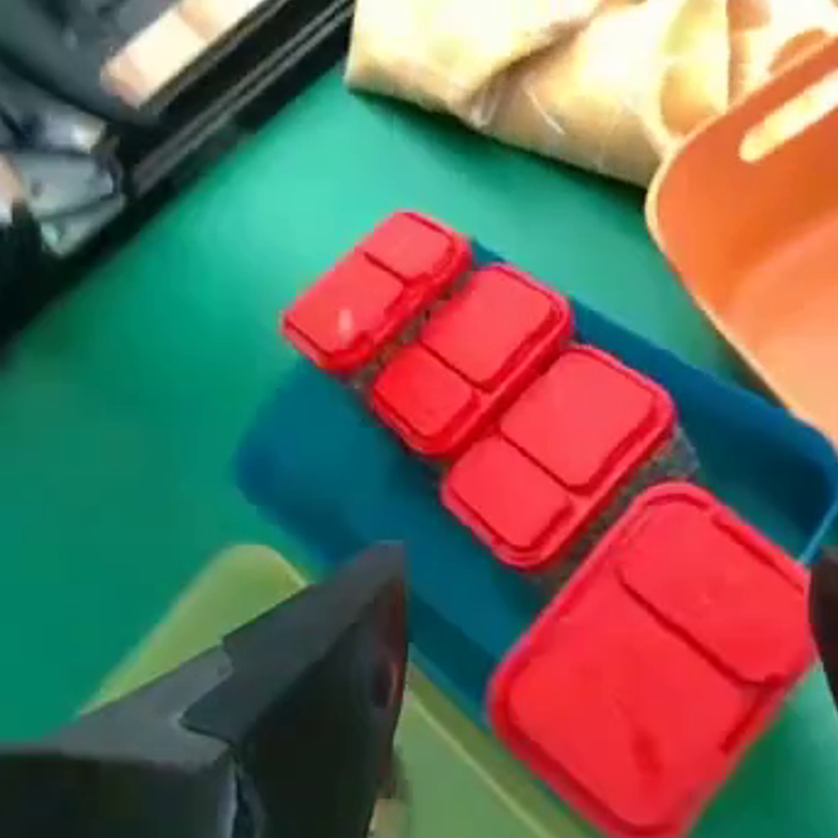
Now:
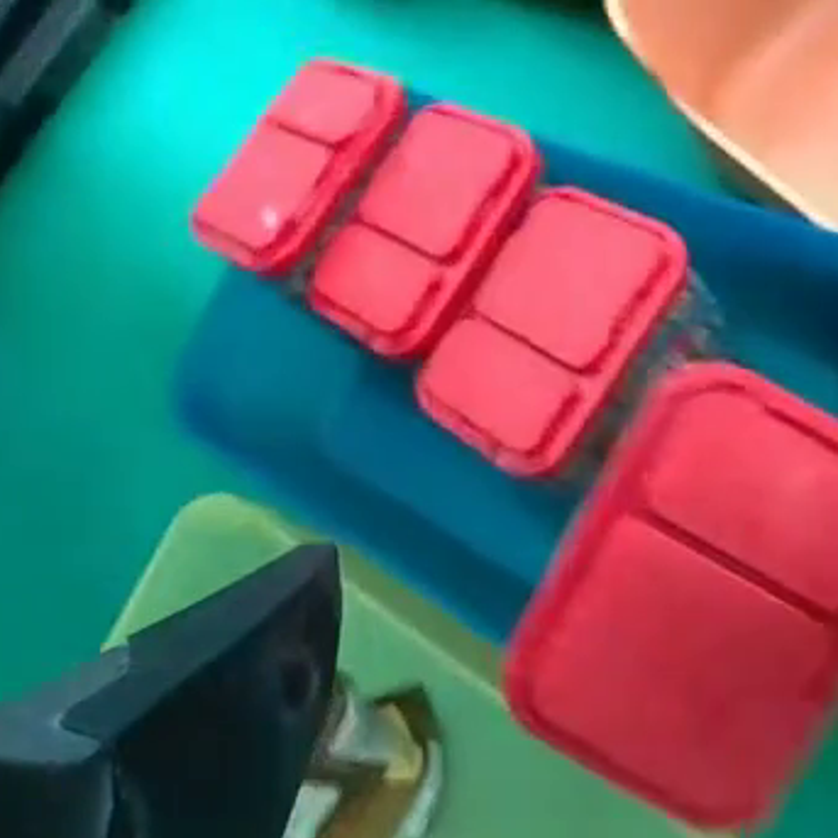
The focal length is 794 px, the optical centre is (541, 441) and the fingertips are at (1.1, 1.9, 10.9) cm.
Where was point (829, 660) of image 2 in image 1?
[743, 719]
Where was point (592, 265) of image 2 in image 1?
[598, 407]
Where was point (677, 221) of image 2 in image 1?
[670, 384]
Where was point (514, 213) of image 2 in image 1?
[544, 359]
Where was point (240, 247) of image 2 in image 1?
[316, 349]
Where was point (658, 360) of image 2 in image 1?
[640, 491]
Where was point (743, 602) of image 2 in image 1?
[684, 665]
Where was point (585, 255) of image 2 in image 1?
[593, 399]
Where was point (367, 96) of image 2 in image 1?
[442, 247]
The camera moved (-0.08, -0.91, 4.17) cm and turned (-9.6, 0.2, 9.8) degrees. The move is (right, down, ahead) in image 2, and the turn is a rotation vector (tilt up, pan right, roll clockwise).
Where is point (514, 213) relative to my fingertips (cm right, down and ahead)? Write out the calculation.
Same point in image 1: (544, 359)
Lens distortion: small
Corrected for the turn = (544, 359) rotated by (9.6, -0.2, -9.8) degrees = (515, 222)
Shift in y = 222 - 213 = 9 px, too small to triangulate
Depth by eye ~ 19.7 cm
Right of the camera = (x - centre x) * depth / focal length = (514 - 541) * 19.7 / 794 = -0.7 cm
Down from the camera = (y - centre y) * depth / focal length = (213 - 441) * 19.7 / 794 = -5.7 cm
From the fingertips = (right, down, depth) - fingertips = (-0.7, -5.7, 19.7) - (1.1, 1.9, 10.9) = (-1.8, -7.6, 8.8) cm
Would closing now pinch that exact spot? no
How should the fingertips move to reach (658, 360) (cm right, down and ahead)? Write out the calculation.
Same point in image 1: (640, 491)
Lens distortion: small
Corrected for the turn = (640, 491) rotated by (9.6, -0.2, -9.8) degrees = (633, 341)
Shift in x = 633 - 658 = -25 px
Pixels from centre = 633 - 541 = 92 px
Depth = (focal length * move right - pixels from centre * move ahead) / shift = (794 * (-0.08) - 92 * 4.17) / (-25) = (-63.52 - 383.64) / (-25) = -447.16 / (-25) = 17.9 cm
Right of the camera = (x - centre x) * depth / focal length = (658 - 541) * 17.9 / 794 = 2.6 cm
Down from the camera = (y - centre y) * depth / focal length = (360 - 441) * 17.9 / 794 = -1.8 cm
From the fingertips = (right, down, depth) - fingertips = (2.6, -1.8, 17.9) - (1.1, 1.9, 10.9) = (1.5, -3.7, 7.0) cm
Would closing now pinch that exact spot? no
